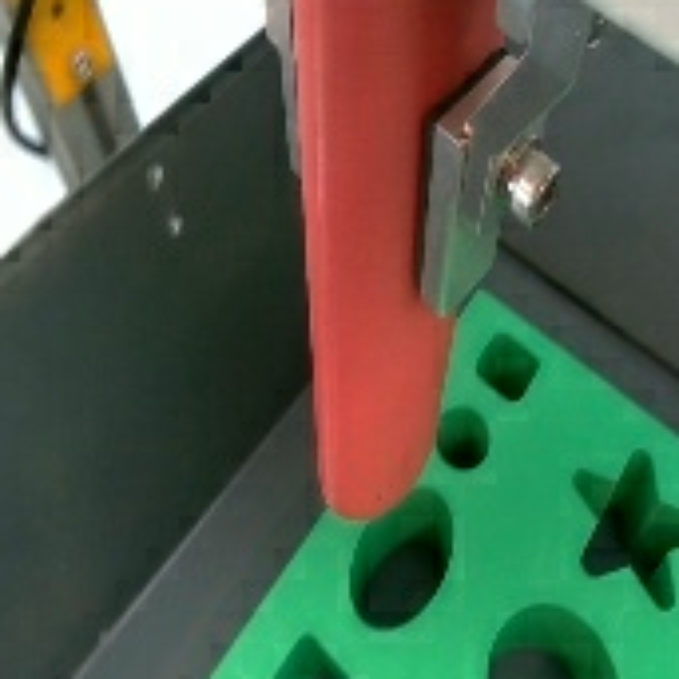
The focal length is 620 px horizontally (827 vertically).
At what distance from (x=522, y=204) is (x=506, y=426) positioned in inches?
7.43

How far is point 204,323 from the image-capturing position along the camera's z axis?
31.6 cm

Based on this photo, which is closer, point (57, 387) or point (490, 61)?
point (490, 61)

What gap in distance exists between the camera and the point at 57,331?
0.868 ft

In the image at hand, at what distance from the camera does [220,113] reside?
0.953 ft

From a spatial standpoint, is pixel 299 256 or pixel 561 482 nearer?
pixel 561 482

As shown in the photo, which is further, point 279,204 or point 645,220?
point 645,220

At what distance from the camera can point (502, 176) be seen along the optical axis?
12.2 centimetres

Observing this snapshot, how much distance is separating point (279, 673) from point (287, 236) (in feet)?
0.546

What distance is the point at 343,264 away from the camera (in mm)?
143

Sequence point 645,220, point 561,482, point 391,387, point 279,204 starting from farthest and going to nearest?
point 645,220, point 279,204, point 561,482, point 391,387

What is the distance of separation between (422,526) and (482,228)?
0.200m

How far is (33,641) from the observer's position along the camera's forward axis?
293 mm

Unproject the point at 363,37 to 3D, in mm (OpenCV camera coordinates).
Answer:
(4, -40, 108)

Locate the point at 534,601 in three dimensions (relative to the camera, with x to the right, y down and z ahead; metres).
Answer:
(0.082, 0.083, 0.260)

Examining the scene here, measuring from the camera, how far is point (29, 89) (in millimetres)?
291

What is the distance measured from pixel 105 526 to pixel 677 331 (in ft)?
1.053

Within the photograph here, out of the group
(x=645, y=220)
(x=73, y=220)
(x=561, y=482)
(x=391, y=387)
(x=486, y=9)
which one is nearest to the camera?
(x=486, y=9)

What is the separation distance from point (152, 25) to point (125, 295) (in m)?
0.358

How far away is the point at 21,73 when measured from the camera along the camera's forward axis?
283 millimetres

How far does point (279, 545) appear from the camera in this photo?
13.15 inches

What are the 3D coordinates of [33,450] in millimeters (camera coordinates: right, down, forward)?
(-132, 36, 271)

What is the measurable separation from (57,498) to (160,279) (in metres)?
0.087
